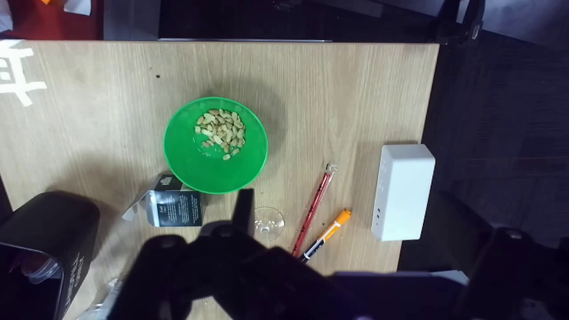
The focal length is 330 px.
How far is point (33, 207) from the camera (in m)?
0.489
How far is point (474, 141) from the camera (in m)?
1.553
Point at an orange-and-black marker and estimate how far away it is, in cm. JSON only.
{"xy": [344, 214], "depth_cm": 64.8}
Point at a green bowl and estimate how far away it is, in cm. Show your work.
Pixel: (214, 176)
Opposite edges: (179, 109), (251, 181)
Apparent span = √((251 − 179)² + (181 − 109)²) = 102 px
Actual span ≈ 15.9 cm
Distance from the camera = focal length × actual span ÷ apparent span = 330 × 15.9 ÷ 102 = 51.4 cm
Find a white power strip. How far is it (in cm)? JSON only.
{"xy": [407, 159], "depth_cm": 55.9}
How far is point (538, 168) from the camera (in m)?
1.657
